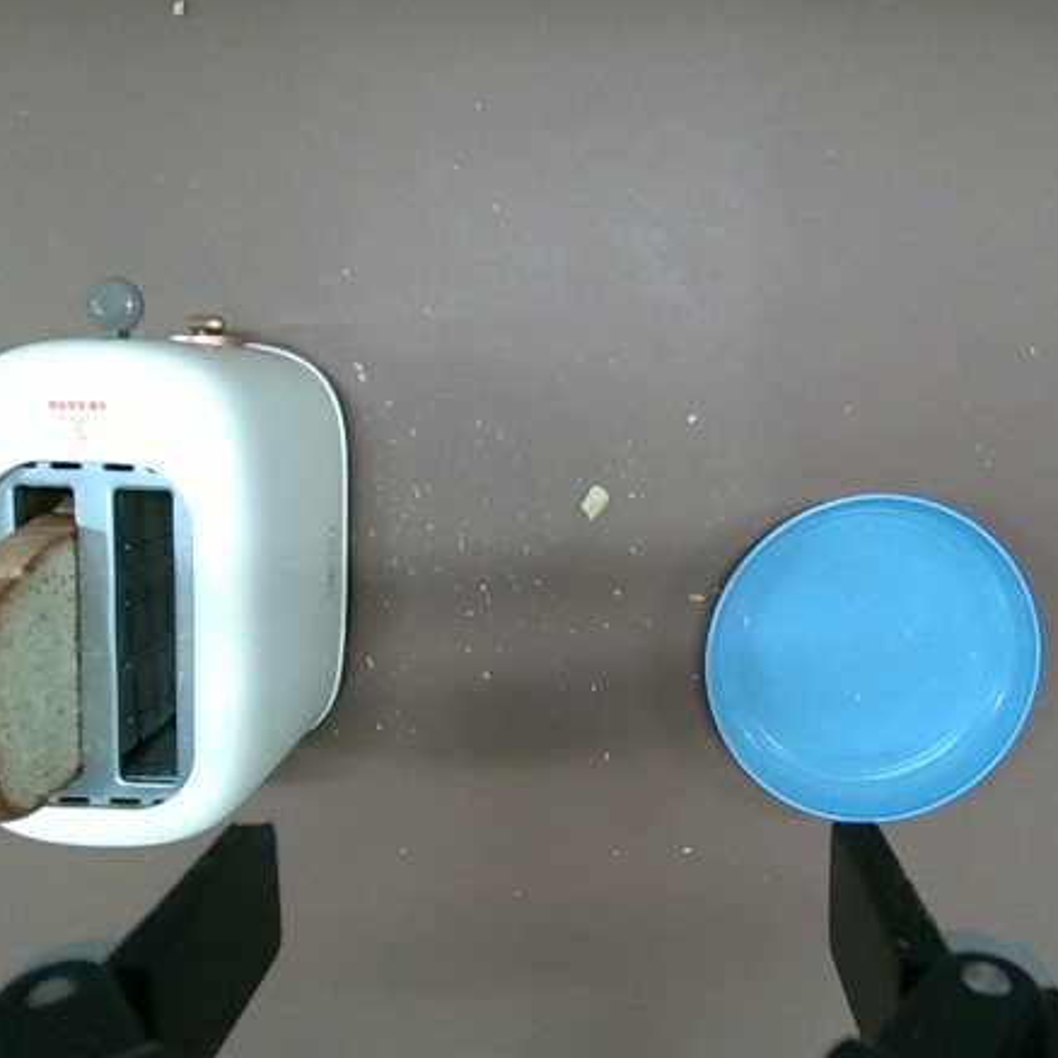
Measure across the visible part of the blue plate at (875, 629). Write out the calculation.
True size: about 19.7 cm
Edge pixels: (706, 658), (1039, 658)
Size in the image = 1039 - 706 = 333 px
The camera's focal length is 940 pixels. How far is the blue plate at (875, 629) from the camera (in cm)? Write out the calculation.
Depth = focal length * true size / size in the image = 940 * 19.7 / 333 = 55.6 cm
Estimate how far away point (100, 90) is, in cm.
52.0
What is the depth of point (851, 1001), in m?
0.132
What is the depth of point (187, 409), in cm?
38.5
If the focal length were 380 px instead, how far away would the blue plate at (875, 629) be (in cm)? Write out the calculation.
Depth = focal length * true size / size in the image = 380 * 19.7 / 333 = 22.5 cm
